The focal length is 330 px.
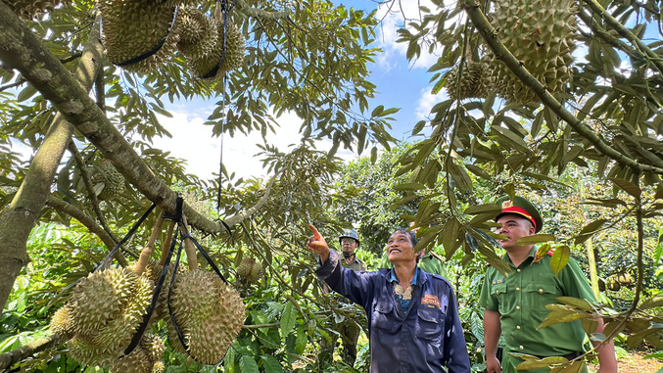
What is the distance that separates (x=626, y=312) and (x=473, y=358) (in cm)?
306

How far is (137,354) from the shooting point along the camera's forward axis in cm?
101

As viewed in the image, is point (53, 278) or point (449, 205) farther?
point (53, 278)

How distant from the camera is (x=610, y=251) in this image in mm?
8457

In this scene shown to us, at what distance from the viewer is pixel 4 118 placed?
118 inches

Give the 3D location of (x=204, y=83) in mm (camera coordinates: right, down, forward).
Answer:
(-1136, -914, 2918)

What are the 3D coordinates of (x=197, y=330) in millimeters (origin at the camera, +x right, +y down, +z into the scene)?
(-413, 442, 994)

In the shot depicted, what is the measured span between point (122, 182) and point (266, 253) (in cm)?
114

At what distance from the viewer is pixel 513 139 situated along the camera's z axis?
1.07 m

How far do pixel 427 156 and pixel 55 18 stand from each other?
242 cm

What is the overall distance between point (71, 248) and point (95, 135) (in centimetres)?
164

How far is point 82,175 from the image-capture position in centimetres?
158

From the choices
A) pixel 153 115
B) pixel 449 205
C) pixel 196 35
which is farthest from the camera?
pixel 153 115

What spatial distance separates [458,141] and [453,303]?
1.67m

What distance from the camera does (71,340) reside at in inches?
36.6

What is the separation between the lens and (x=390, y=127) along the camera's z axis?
2421mm

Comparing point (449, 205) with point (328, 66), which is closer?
point (449, 205)

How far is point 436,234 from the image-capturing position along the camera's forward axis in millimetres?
1058

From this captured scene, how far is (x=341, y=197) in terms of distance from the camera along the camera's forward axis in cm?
356

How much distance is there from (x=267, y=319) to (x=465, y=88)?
1884 millimetres

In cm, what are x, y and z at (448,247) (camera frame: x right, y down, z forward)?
(35, 19, 101)

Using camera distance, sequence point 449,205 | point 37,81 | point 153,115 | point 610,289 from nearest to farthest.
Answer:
point 37,81 < point 449,205 < point 153,115 < point 610,289
